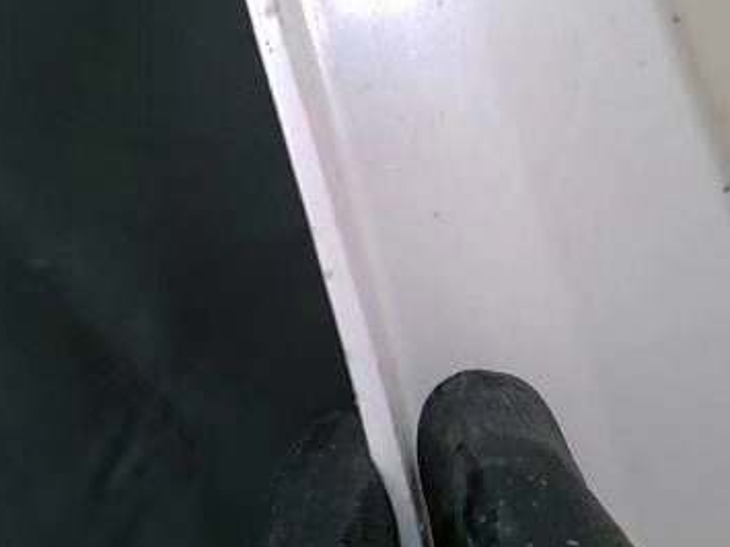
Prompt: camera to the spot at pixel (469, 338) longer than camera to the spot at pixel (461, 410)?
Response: yes

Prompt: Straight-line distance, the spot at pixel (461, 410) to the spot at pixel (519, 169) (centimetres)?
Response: 5.5

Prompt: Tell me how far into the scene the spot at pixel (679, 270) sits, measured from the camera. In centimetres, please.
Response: 12.2

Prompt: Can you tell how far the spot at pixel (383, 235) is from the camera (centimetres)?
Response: 12.5

